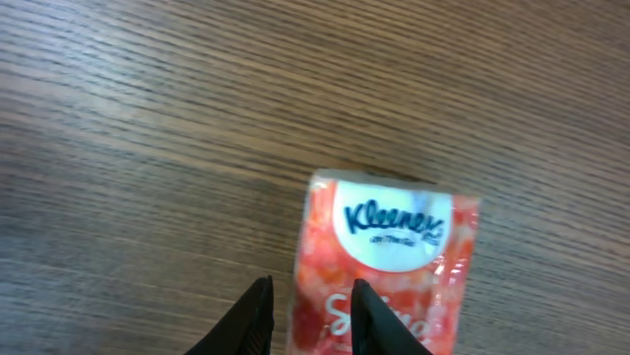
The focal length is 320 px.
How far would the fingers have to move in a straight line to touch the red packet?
2.9cm.
